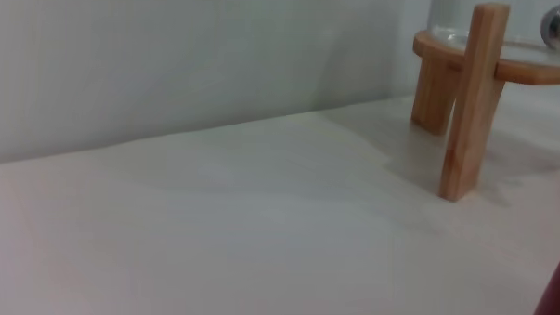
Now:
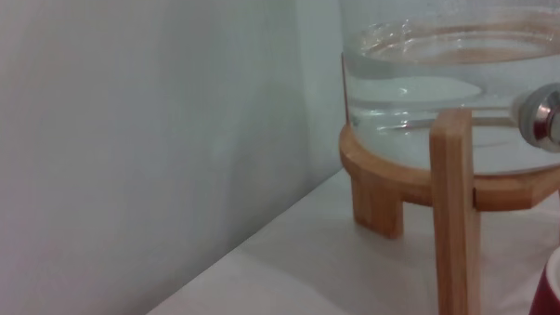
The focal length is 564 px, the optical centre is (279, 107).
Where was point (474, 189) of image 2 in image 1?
[497, 63]
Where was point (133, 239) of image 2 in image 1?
[254, 69]
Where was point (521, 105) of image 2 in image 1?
[547, 15]
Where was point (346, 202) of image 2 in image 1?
[409, 111]
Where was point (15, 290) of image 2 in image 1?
[180, 63]
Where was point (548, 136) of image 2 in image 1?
[558, 36]
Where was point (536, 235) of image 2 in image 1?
[549, 158]
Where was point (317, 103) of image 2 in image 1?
[409, 34]
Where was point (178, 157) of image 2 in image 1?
[298, 26]
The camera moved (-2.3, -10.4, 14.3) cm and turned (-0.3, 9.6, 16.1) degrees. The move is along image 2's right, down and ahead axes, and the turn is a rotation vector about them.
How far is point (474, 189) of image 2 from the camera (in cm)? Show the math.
Match in image 1: (497, 63)
Lens distortion: small
With the camera's turn undone = (497, 63) rotated by (0.3, -9.6, -16.1) degrees = (376, 19)
Disparity in y = 19 - 189 = -170 px
Pixels from centre = 19 - 107 = -88 px
Depth = (focal length * move down - pixels from centre * move ahead) / disparity = (564 * (-10.4) - (-88) * 14.3) / (-170) = (-5865.6 - (-1258.4)) / (-170) = -4607.2 / (-170) = 27.1 cm
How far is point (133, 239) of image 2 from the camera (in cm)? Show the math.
Match in image 1: (254, 69)
Lens distortion: small
With the camera's turn undone = (254, 69) rotated by (0.3, -9.6, -16.1) degrees = (149, 87)
Disparity in y = 87 - 239 = -152 px
Pixels from centre = 87 - 107 = -20 px
Depth = (focal length * move down - pixels from centre * move ahead) / disparity = (564 * (-10.4) - (-20) * 14.3) / (-152) = (-5865.6 - (-286)) / (-152) = -5579.6 / (-152) = 36.7 cm
